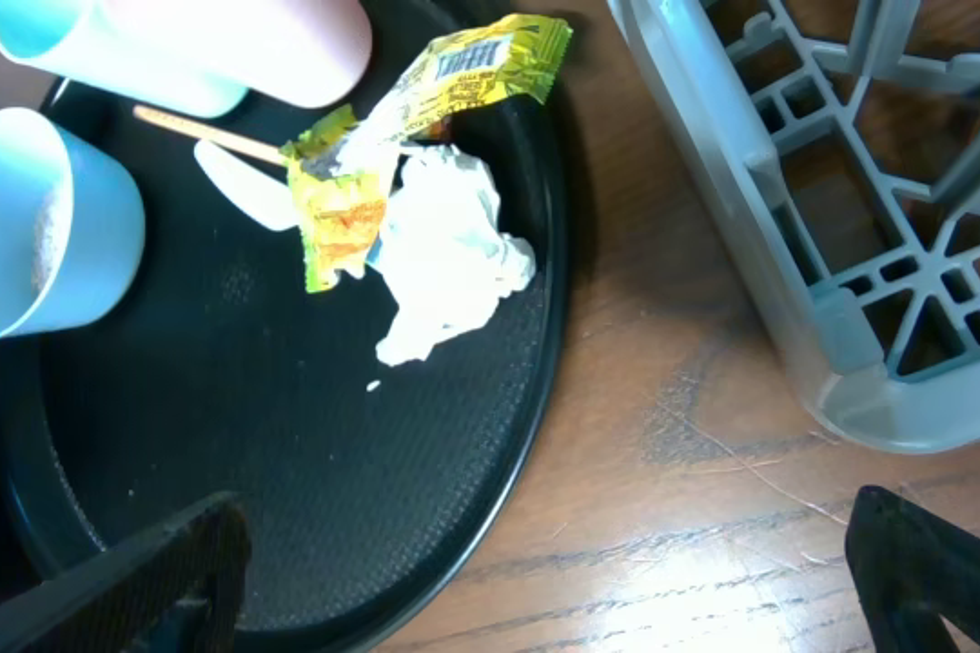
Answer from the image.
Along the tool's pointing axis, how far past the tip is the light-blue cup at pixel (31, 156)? 0.238 meters
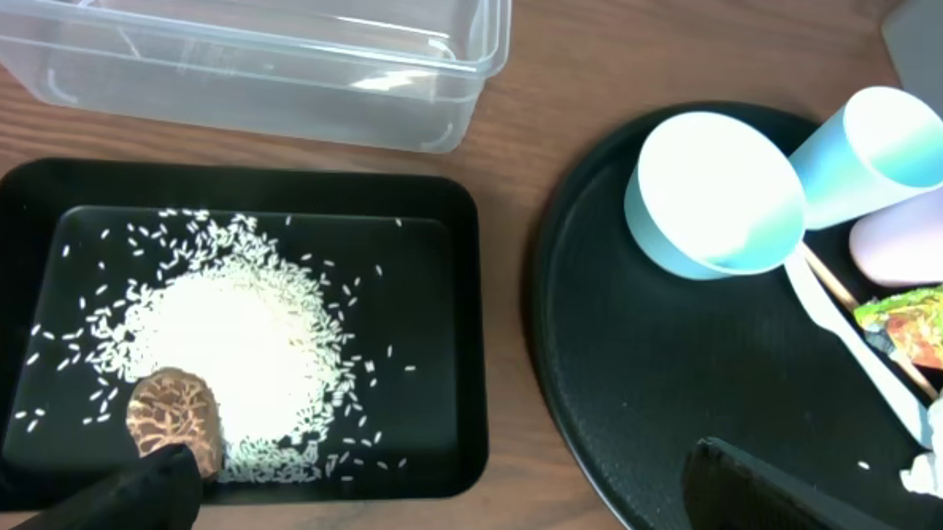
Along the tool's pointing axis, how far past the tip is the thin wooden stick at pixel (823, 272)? 0.271 meters
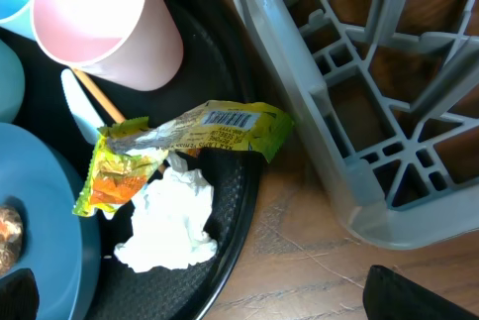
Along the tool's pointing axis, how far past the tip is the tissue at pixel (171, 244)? 0.103 meters
